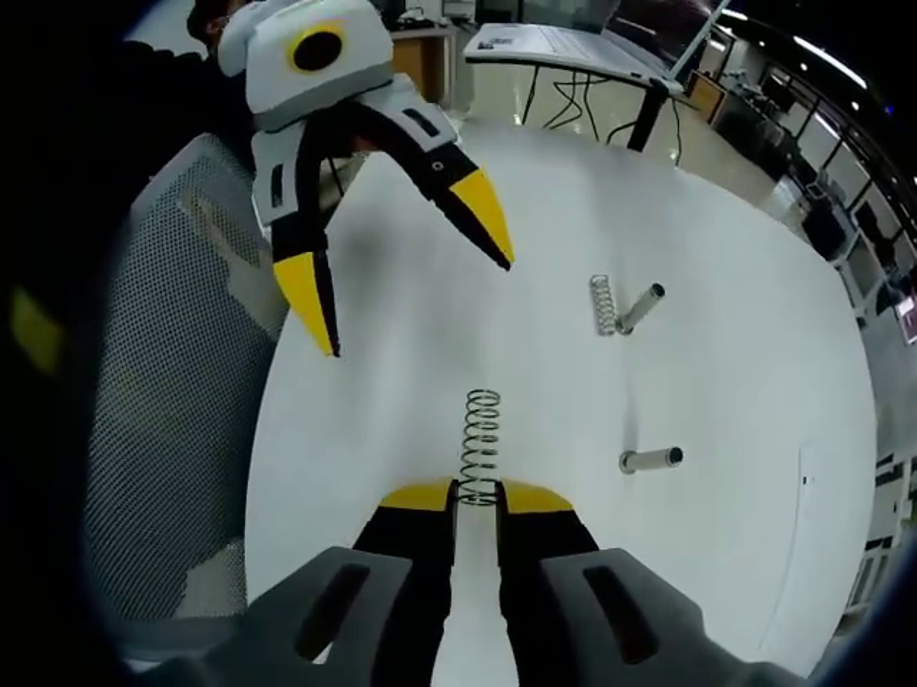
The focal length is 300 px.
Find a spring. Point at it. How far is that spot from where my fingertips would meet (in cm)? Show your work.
Where the fingertips would meet: pixel (480, 487), depth ≈ 12.5 cm
Spring: pixel (479, 444), depth ≈ 19.4 cm
Ahead = object depth − fingertip depth = 19.4 − 12.5 = 6.9 cm
Right of the fingertips ≈ 0.1 cm
Down from the fingertips ≈ 0.1 cm
Total distance = √(ahead² + right² + down²) = √(6.9² + 0.1² + 0.1²) = 6.9 cm
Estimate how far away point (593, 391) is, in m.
0.21
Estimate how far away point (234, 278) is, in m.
0.19
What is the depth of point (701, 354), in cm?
22.2
